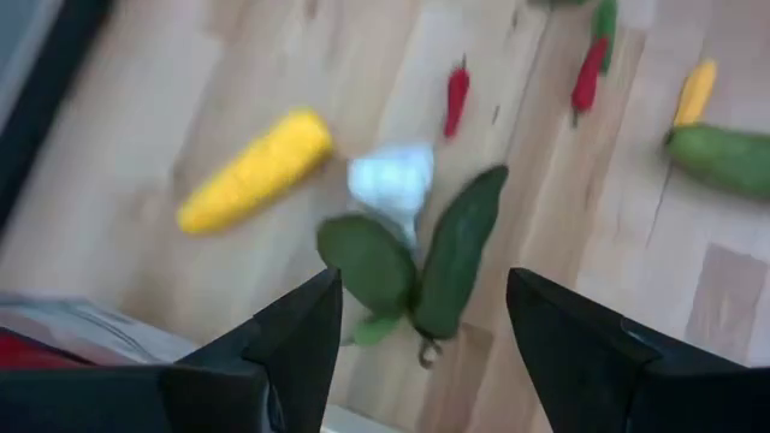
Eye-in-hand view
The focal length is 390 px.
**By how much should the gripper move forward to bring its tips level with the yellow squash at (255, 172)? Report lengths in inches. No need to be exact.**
6 inches.

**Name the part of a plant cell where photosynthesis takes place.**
The chloroplast

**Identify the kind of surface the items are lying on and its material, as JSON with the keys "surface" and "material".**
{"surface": "flat tabletop or floor with plank pattern", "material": "wood or wood-look"}

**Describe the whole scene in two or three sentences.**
Several vegetable-like objects, in yellow, red, white and green, are scattered over a light wood-patterned surface. Two dark gripper fingers reach in from the bottom of the view, with a pair of dark green items and a white one near the middle. Part of a container or package with some red on it shows at the lower left.

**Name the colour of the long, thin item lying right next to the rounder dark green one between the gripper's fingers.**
Dark green

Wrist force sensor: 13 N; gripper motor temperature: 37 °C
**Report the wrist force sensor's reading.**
The wrist force sensor reads 13 N.

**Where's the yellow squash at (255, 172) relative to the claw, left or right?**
Left.

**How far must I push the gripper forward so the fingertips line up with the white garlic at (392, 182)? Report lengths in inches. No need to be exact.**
5 inches.

